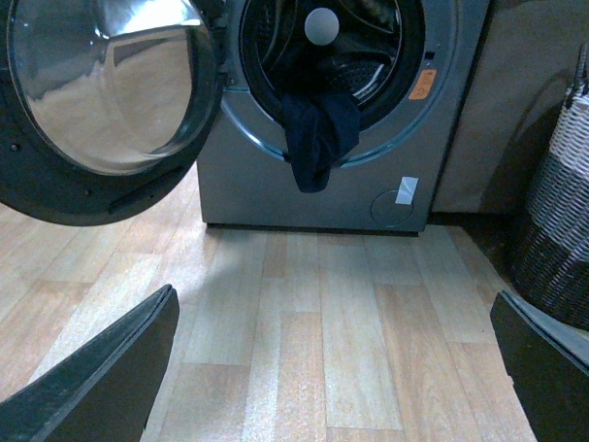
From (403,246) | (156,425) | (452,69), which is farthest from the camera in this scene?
(403,246)

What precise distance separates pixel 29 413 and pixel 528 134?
1.144m

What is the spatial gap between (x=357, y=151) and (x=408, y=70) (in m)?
0.215

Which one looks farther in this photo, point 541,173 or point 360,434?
point 541,173

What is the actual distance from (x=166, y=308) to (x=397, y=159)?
94.9 centimetres

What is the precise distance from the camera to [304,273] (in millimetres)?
953

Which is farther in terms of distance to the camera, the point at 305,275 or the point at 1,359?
the point at 305,275

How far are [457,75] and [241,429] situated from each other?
829 millimetres

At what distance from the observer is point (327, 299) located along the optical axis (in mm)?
880

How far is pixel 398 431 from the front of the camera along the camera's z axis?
0.623 meters

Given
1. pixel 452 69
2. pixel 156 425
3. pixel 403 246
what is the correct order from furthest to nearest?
pixel 403 246 > pixel 452 69 > pixel 156 425

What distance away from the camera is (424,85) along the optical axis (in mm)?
869

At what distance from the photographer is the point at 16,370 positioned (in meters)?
0.682

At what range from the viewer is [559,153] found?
2.719 ft

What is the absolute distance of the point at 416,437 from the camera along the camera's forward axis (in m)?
0.616

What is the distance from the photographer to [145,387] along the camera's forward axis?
0.085m

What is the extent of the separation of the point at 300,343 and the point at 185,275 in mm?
330

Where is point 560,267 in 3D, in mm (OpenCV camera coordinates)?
(592, 104, 851)

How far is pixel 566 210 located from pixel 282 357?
0.672 metres

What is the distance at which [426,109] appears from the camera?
900 mm

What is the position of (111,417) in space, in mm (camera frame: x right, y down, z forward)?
(-35, 37, 72)

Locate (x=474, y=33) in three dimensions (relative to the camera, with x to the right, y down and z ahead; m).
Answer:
(0.377, -0.391, 0.808)

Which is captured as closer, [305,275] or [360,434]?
[360,434]
